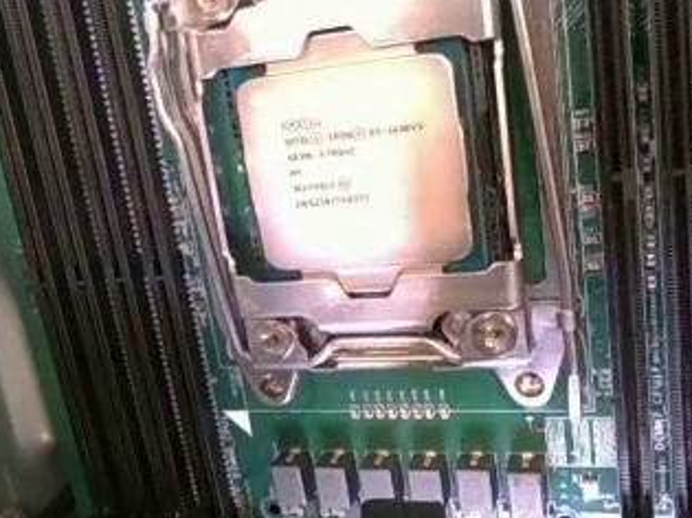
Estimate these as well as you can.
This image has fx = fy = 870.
Q1. How far is the cpu @ (352, 161) from me, looking through this camera? A rough figure will do. Use a full sentence.
A1. The cpu @ (352, 161) sits 16 centimetres from the camera.

Q2. Tell me how far into the scene point (475, 124) sits, measured from the camera. A rough figure will do. Use a full sentence.
A2. Relative to the camera, point (475, 124) sits at a depth of 16 centimetres.

Q3. please estimate depth for point (3, 325)
A rough figure will do. Use a full sentence.
A3. The estimated depth of point (3, 325) from the camera is 21 centimetres.

Q4. Does the gap between the lens and point (372, 165) exceed 36 centimetres? (yes/no)
A4. No

